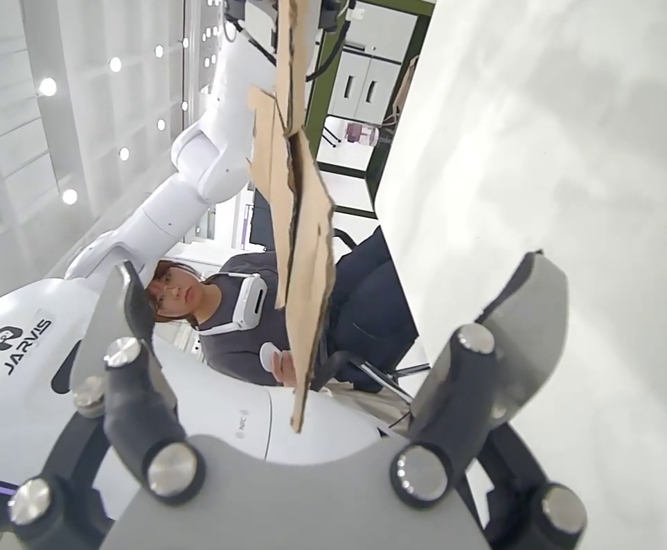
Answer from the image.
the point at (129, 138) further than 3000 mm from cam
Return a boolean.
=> True
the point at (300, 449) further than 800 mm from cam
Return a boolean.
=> False
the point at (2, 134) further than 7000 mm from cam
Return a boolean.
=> False
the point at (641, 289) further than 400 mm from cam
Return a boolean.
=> False
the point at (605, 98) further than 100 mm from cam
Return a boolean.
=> True
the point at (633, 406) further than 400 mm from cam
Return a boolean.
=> False
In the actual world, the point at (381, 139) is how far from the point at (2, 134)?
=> 4598 mm
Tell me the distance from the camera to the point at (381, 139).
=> 1126 mm
